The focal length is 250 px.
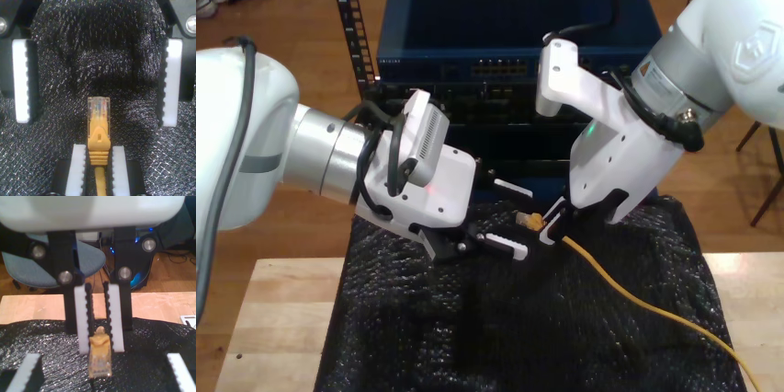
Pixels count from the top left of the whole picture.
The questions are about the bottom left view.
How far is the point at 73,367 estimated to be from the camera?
17.23 inches

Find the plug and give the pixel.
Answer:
(99, 361)

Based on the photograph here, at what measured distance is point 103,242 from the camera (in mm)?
2248

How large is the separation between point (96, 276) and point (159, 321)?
1.693 meters

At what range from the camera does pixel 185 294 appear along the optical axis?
29.74 inches

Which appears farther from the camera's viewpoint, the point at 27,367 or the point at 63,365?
the point at 63,365

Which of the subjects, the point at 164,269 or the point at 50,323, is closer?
the point at 50,323

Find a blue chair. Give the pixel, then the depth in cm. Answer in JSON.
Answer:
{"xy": [29, 271], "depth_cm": 128.1}

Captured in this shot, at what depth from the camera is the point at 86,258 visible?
143.4 cm

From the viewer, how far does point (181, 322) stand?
0.655 meters

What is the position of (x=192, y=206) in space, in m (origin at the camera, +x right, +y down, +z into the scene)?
(0.933, -0.864, 2.447)

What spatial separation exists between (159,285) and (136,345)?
180.5 cm

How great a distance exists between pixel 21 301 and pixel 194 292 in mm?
513

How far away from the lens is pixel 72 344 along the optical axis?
47.4cm

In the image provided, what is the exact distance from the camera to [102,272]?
2.263m

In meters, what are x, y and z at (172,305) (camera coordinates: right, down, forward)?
(0.215, 0.034, 0.711)

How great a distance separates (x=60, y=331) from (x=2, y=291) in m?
1.667

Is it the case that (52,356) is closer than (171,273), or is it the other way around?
(52,356)

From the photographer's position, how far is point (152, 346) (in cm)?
48.1
